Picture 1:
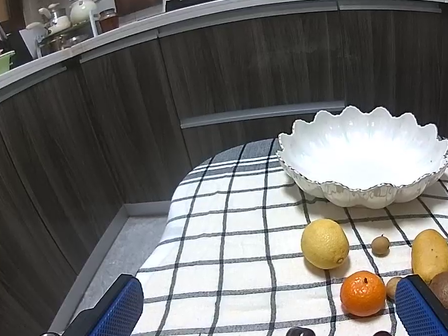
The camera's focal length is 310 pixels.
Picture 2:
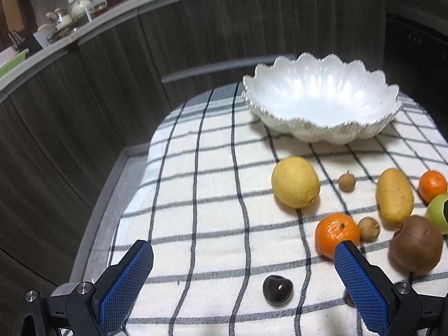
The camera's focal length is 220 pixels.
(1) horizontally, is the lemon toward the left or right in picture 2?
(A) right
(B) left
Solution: (A) right
